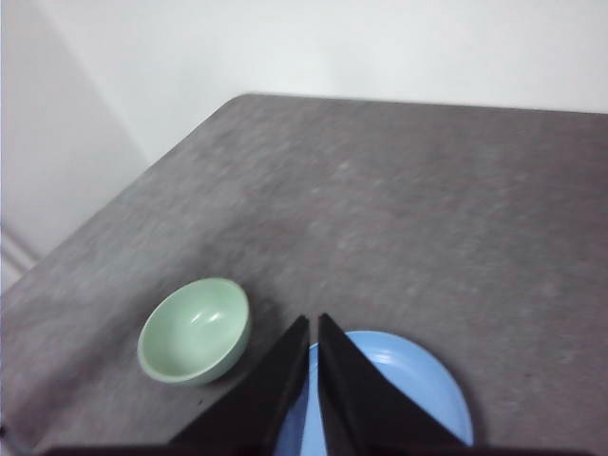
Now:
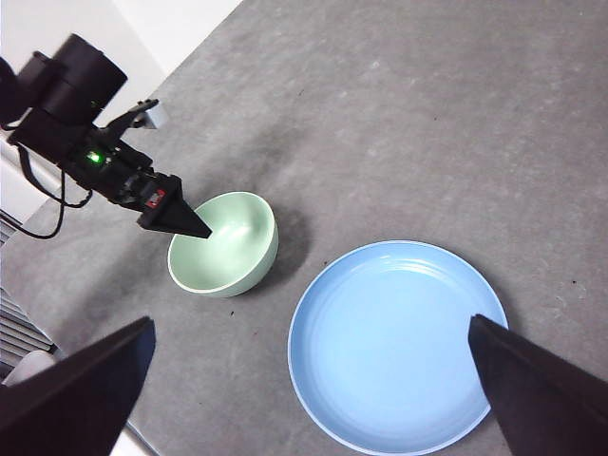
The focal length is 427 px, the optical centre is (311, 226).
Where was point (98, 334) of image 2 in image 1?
[59, 422]
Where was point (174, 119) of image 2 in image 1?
[154, 206]
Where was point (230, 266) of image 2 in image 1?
[200, 354]
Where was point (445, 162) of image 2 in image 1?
[408, 257]
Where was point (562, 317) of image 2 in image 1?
[519, 410]
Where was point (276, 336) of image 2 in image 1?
hidden
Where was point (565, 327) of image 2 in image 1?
[522, 419]
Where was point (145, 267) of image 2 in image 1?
[113, 353]
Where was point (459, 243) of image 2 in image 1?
[423, 335]
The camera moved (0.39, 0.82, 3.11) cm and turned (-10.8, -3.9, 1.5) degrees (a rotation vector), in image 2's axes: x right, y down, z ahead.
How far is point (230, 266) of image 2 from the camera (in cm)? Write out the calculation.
Same point in image 1: (200, 354)
Lens distortion: small
Without the rotation = (200, 354) rotated by (10.8, 3.9, -1.5) degrees = (236, 271)
Disparity in x = 236 - 230 = 6 px, too small to triangulate
Estimated depth ≈ 52.2 cm
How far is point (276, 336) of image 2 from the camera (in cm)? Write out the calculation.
Same point in image 1: hidden, so can't triangulate
Estimated depth ≈ 45.3 cm
